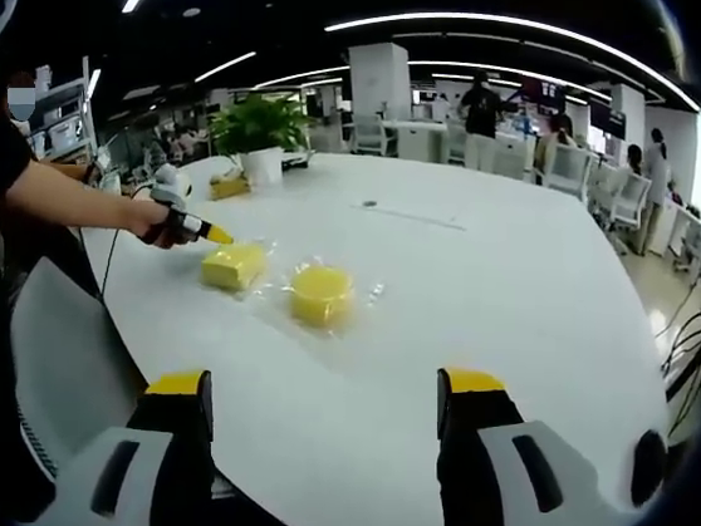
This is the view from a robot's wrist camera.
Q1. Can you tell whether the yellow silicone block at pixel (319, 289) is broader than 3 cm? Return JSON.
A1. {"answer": true}

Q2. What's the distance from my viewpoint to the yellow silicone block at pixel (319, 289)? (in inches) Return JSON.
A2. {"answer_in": 12.8}

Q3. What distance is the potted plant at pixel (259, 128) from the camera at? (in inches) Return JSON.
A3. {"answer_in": 30.2}

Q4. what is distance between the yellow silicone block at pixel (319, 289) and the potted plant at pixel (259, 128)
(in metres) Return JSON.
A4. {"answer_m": 0.662}

